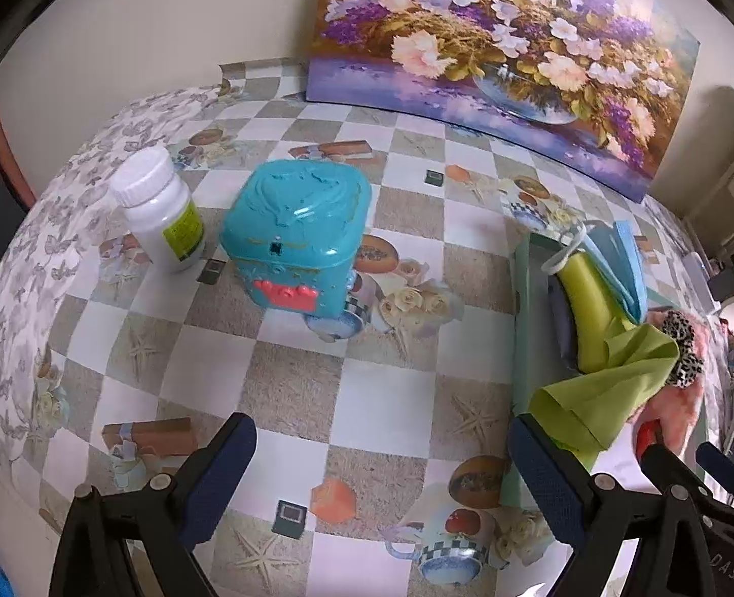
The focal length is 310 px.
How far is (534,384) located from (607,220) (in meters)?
0.300

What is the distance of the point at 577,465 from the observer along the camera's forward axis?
65 mm

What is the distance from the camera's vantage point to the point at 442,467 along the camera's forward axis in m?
0.181

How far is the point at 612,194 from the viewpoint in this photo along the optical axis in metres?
0.371

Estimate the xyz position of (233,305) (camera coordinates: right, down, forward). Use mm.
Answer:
(-104, 4, 228)

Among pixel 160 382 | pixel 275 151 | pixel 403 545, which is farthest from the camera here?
pixel 275 151

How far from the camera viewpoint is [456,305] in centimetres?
24.2

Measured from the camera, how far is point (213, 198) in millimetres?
283

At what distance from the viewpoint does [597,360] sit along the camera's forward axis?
165 millimetres

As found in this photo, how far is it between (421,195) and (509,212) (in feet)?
0.326

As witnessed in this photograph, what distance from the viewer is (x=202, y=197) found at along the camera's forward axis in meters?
0.283

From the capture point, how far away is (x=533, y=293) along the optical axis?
0.815ft

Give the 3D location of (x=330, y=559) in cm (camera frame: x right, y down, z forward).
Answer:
(-2.6, 16.3, 14.5)

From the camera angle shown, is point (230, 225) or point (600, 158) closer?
point (230, 225)

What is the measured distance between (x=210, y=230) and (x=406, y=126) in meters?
0.279

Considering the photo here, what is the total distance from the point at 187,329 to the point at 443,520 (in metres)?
0.233

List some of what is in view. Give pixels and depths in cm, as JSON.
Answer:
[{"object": "tray", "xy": [521, 346], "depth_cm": 20.9}, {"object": "green cloth", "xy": [599, 401], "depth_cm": 15.3}, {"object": "white pill bottle", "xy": [161, 209], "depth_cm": 18.2}, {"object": "teal plastic box", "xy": [295, 244], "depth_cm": 15.4}]

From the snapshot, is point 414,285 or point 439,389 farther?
point 414,285
